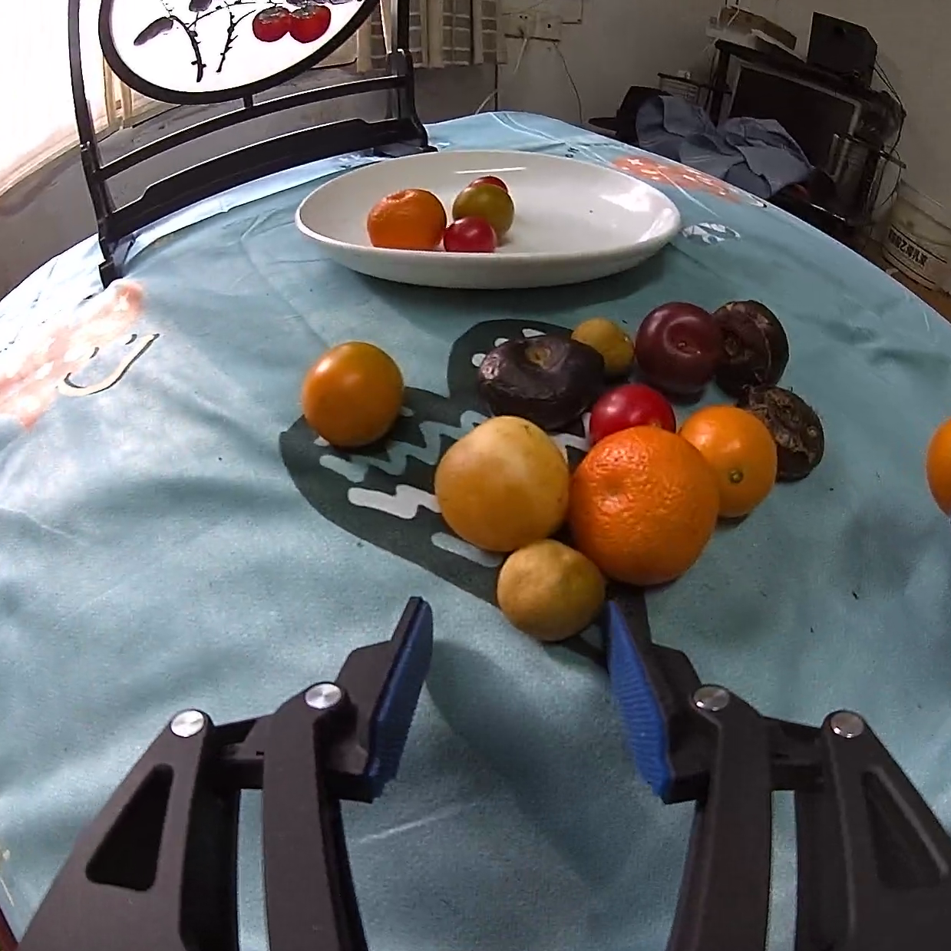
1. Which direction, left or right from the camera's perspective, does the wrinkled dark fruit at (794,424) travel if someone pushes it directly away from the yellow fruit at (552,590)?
Right
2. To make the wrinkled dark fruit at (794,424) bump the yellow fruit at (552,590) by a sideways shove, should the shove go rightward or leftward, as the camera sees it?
Leftward
